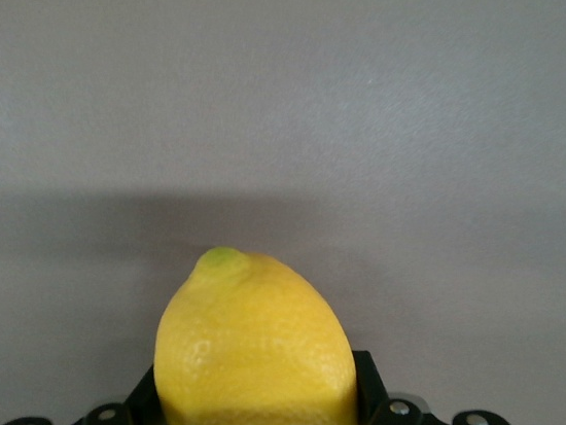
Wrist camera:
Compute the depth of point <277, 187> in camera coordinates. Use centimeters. 17.6
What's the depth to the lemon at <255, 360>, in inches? 4.4
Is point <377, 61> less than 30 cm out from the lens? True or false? True.
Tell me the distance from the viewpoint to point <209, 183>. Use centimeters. 17.5
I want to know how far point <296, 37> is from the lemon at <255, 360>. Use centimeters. 13.1
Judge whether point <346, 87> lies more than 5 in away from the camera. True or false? True.
